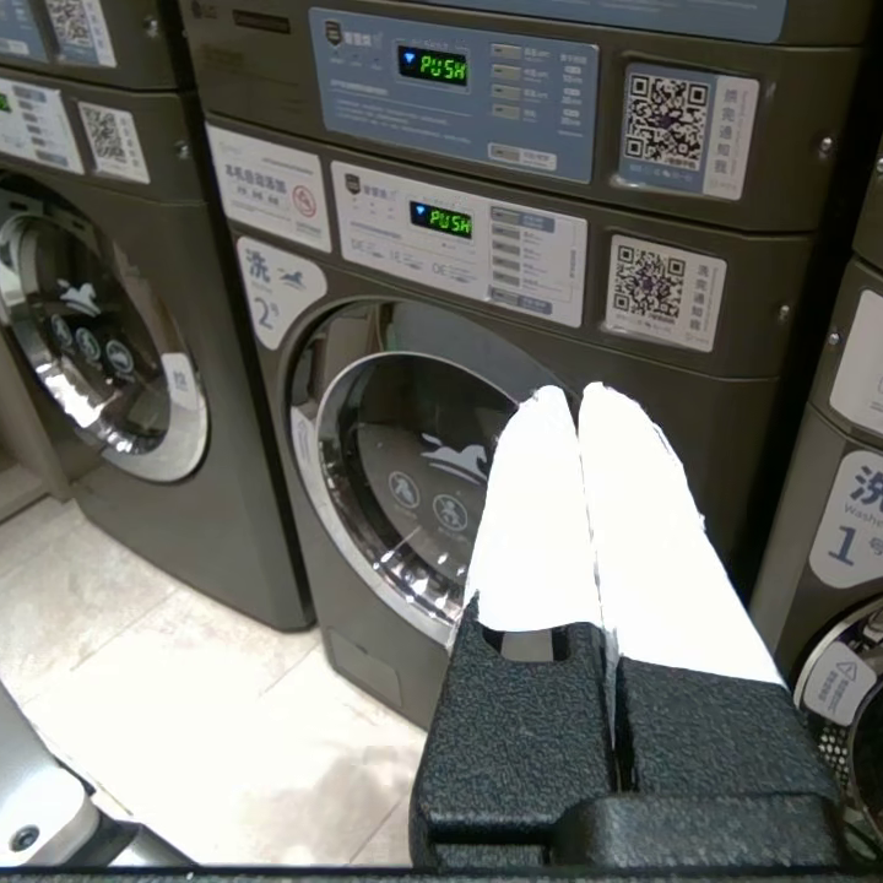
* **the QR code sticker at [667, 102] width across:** 0.06 m
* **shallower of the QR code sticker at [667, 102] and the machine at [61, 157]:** The QR code sticker
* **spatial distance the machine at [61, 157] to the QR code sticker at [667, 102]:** 0.86 m
